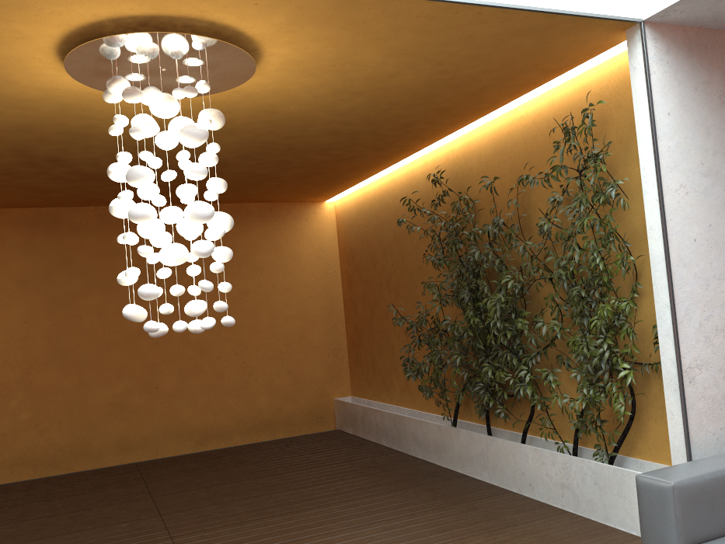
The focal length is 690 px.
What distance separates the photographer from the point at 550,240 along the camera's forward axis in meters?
4.90

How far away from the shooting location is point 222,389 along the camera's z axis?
27.7 feet

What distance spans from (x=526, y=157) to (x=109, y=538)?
4253mm

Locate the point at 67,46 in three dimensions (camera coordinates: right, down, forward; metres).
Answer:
(-1.51, -1.15, 3.56)

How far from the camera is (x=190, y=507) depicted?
18.9 ft

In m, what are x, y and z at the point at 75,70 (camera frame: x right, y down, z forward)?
(-1.53, -1.07, 3.70)

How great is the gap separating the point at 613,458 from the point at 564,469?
15.2 inches

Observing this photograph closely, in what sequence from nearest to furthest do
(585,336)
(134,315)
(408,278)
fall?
(134,315) → (585,336) → (408,278)

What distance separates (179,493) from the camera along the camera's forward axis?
20.6 feet

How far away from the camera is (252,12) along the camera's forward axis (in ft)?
11.0

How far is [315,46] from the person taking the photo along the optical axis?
3.84 meters

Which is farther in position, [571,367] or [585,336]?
[571,367]

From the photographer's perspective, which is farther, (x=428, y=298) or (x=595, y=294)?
(x=428, y=298)

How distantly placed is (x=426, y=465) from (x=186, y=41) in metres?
4.48

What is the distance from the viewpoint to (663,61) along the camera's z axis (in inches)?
154

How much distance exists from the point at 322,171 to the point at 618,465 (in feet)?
13.5

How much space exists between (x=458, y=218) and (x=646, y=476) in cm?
355

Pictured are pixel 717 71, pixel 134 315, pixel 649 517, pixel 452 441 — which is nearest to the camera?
pixel 649 517

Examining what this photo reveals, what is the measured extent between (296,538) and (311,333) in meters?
4.40

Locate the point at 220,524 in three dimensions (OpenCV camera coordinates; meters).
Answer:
(-1.07, 1.90, 5.17)

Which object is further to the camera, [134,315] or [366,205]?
[366,205]

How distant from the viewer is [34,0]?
10.00 feet

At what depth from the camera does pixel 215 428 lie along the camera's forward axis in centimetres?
838
